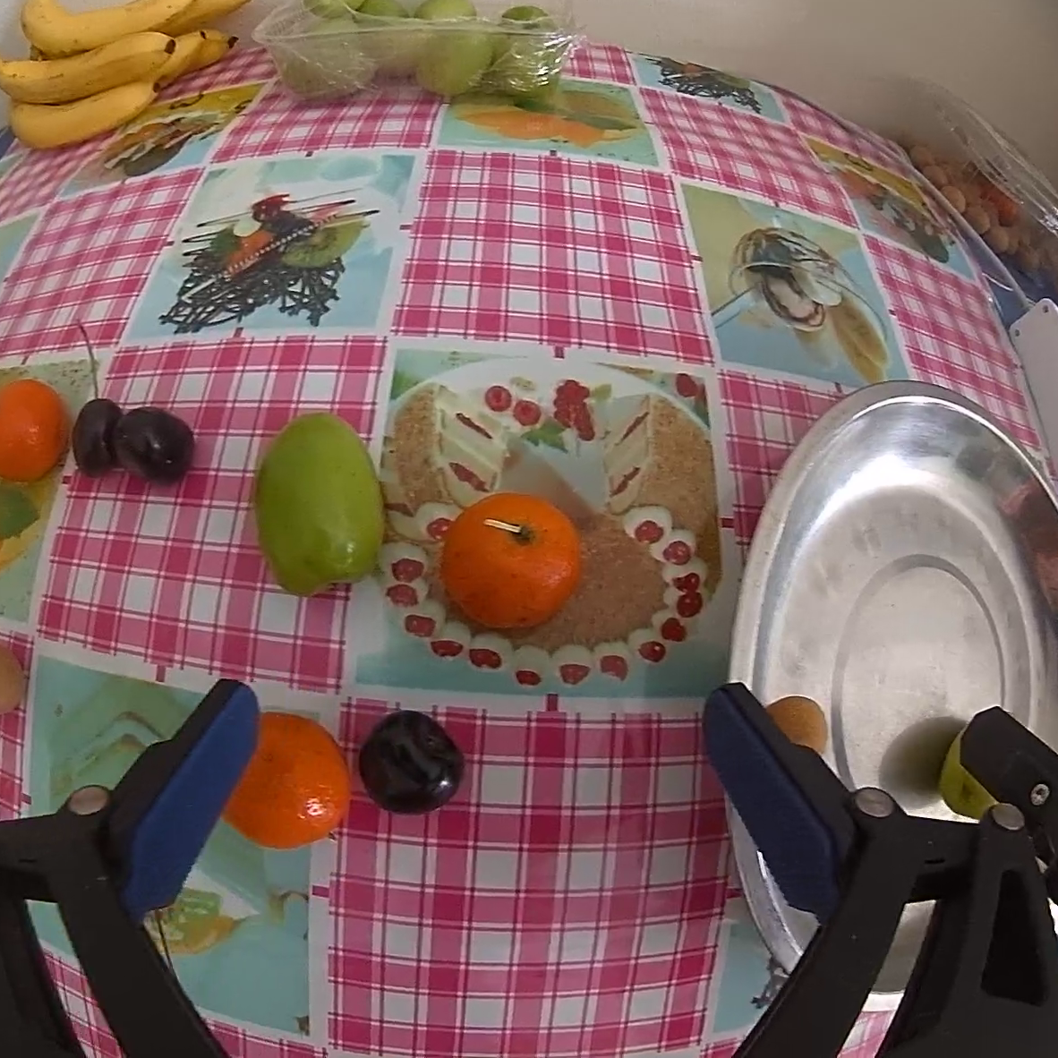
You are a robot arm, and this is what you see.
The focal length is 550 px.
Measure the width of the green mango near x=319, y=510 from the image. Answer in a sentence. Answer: It's about 3.5 centimetres across.
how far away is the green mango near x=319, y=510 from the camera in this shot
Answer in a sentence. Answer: The green mango near x=319, y=510 sits about 13.6 centimetres away.
